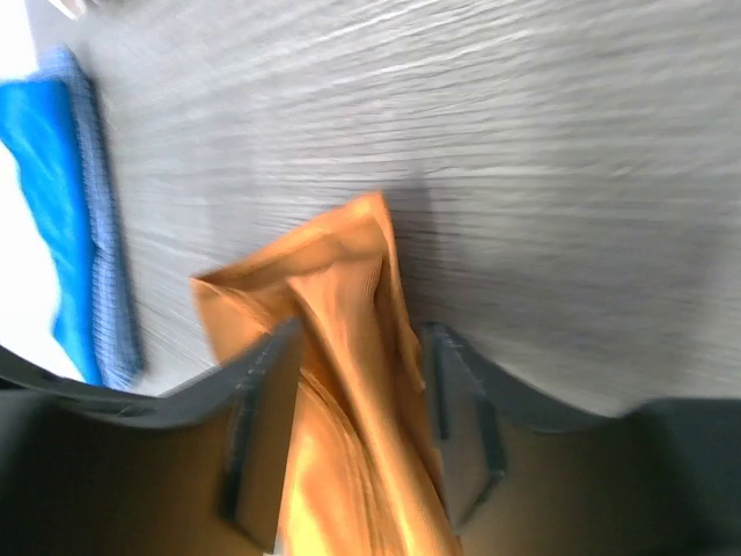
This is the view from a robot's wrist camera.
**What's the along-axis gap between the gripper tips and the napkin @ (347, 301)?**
16 mm

